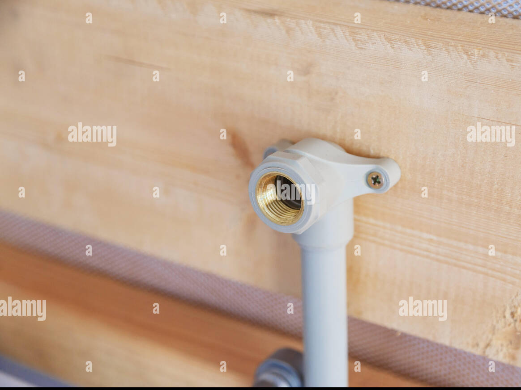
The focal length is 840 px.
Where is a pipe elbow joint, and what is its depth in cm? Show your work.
Location: (313, 182)
Endpoints: (248, 195), (397, 165)
Apparent size = sqrt((397 - 248)^2 + (195 - 165)^2) = 152 px
True size ≈ 6.1 cm
Depth = focal length * true size / apparent size = 840 * 6.1 / 152 = 33.7 cm
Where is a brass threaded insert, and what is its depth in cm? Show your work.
Location: (275, 202)
Endpoints: (261, 177), (294, 223)
Apparent size = sqrt((294 - 261)^2 + (223 - 177)^2) = 57 px
True size ≈ 2.3 cm
Depth = focal length * true size / apparent size = 840 * 2.3 / 57 = 33.9 cm
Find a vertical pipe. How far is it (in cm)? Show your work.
Location: (324, 316)
Endpoints: (323, 249), (325, 386)
Apparent size = sqrt((325 - 323)^2 + (386 - 249)^2) = 137 px
True size ≈ 6.1 cm
Depth = focal length * true size / apparent size = 840 * 6.1 / 137 = 37.4 cm
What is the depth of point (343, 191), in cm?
34.1
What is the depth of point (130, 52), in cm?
38.8
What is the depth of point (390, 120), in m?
0.343
